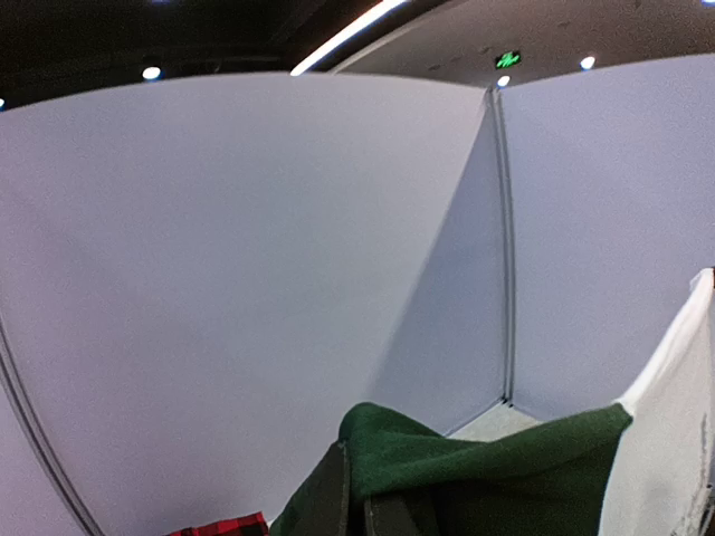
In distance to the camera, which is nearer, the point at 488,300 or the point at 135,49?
the point at 488,300

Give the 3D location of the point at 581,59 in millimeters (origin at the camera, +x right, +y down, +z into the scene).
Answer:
(1996, -1785, 2611)

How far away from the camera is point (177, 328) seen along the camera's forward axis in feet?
1.989

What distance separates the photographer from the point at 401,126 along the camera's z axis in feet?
2.624

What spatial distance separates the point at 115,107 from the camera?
0.507 meters

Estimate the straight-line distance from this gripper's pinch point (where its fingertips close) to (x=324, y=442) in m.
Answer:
0.784

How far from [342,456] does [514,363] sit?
1166 mm

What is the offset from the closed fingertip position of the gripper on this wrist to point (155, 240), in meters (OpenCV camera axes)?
(-0.331, -0.089, 0.480)

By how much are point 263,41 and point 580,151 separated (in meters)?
3.743

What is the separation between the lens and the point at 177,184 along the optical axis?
581mm

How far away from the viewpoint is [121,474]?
0.559 meters

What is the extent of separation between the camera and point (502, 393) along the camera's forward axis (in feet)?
3.675

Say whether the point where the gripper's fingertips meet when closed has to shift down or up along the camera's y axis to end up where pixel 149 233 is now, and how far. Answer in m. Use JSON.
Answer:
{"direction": "up", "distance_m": 0.100}

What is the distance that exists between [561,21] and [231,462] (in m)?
3.514

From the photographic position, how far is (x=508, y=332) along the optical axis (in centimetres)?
107.8

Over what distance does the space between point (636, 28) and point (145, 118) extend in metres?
3.462

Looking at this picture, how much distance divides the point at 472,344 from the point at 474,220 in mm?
342

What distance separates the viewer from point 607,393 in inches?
32.24

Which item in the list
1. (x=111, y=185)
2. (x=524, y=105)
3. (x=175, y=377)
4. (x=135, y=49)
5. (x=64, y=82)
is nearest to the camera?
(x=111, y=185)

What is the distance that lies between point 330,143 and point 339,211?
5.36 inches

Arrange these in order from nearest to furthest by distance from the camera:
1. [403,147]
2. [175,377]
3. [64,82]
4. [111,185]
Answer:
[111,185], [175,377], [403,147], [64,82]

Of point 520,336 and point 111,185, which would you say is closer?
point 111,185

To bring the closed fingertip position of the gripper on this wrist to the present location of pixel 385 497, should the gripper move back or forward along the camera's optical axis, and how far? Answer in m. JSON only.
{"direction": "back", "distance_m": 0.027}

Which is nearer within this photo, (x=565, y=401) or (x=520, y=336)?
(x=565, y=401)

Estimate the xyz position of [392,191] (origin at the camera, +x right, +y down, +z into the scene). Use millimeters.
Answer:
(82, -153, 806)

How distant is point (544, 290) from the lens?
0.959 meters

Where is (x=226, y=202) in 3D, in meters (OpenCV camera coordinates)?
(-0.223, -0.104, 0.629)
